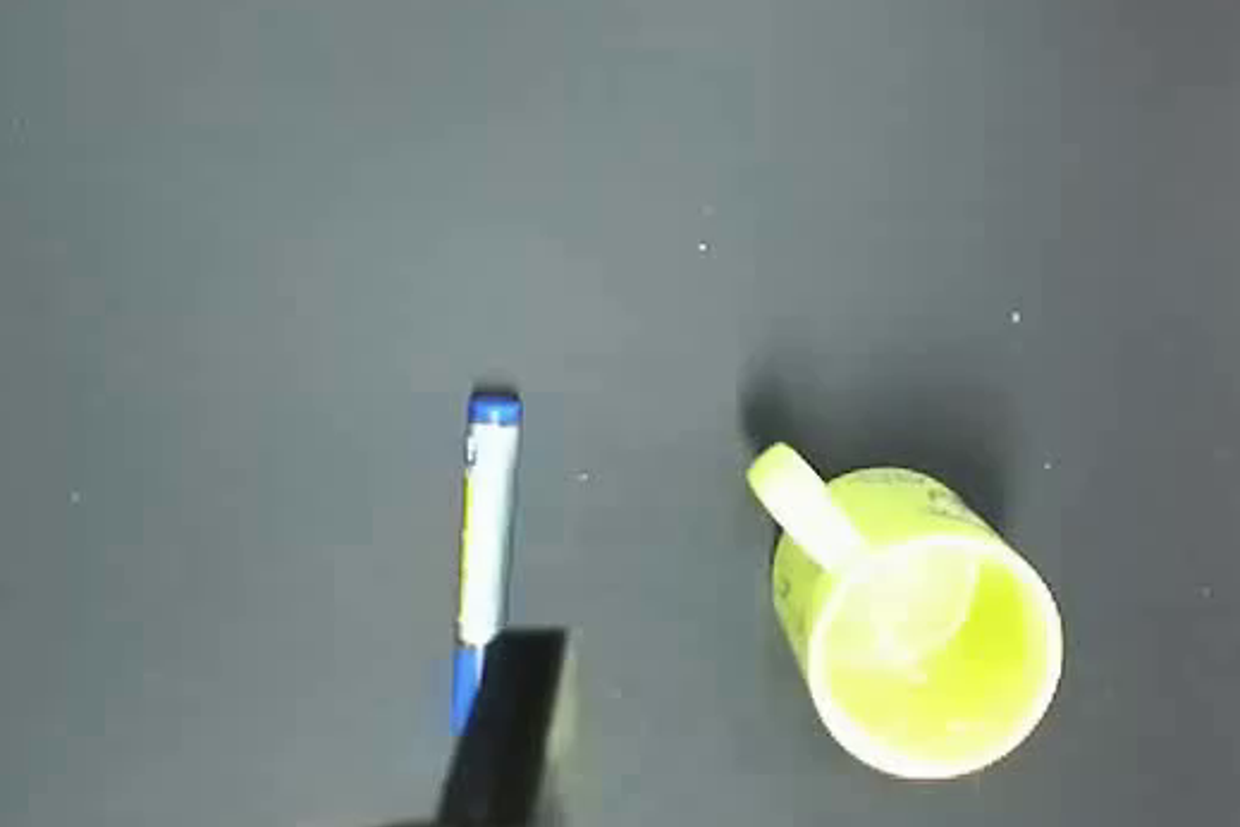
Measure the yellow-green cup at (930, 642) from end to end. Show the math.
True size ~ 11.3 cm
Endpoints: (862, 472), (980, 767)
Apparent size = sqrt((980 - 862)**2 + (767 - 472)**2) = 318 px
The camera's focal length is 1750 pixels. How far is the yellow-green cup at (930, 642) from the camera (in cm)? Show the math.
Depth = focal length * true size / apparent size = 1750 * 11.3 / 318 = 62.2 cm
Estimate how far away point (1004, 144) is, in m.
0.637
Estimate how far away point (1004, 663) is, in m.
0.636
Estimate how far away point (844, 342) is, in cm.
65.0
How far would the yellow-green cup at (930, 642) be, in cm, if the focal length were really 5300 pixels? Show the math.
Depth = focal length * true size / apparent size = 5300 * 11.3 / 318 = 188.3 cm
